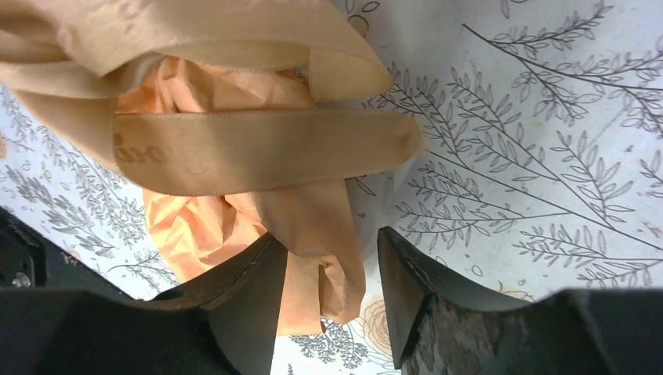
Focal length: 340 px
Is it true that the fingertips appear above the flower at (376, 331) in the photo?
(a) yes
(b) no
(a)
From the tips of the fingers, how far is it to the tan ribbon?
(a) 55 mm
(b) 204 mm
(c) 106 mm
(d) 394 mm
(c)
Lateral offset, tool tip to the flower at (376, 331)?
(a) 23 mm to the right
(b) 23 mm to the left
(a)
